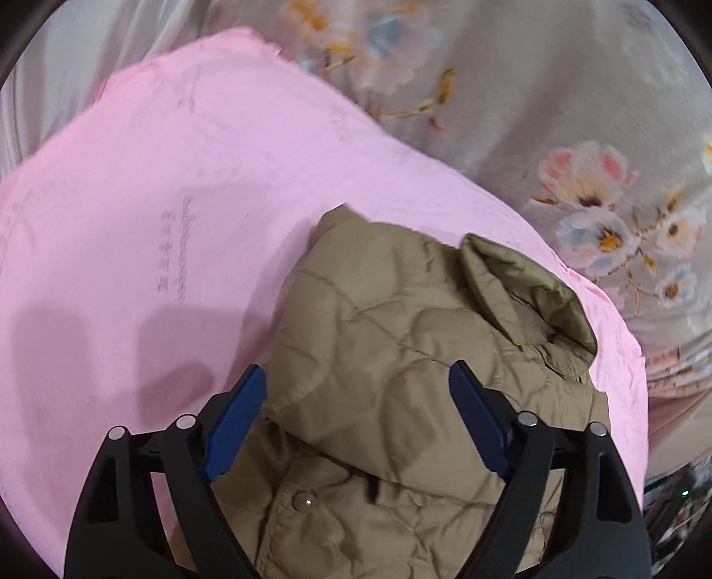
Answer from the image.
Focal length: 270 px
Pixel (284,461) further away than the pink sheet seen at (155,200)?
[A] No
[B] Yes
[A] No

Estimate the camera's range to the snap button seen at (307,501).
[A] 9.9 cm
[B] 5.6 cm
[A] 9.9 cm

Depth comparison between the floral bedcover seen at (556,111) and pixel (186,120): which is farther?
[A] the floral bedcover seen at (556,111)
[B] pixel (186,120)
[A] the floral bedcover seen at (556,111)

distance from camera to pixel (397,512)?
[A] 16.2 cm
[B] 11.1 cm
[B] 11.1 cm

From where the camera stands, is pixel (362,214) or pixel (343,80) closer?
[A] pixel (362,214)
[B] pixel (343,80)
[A] pixel (362,214)

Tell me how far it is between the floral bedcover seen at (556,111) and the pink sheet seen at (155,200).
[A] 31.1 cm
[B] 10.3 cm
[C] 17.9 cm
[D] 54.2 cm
[D] 54.2 cm

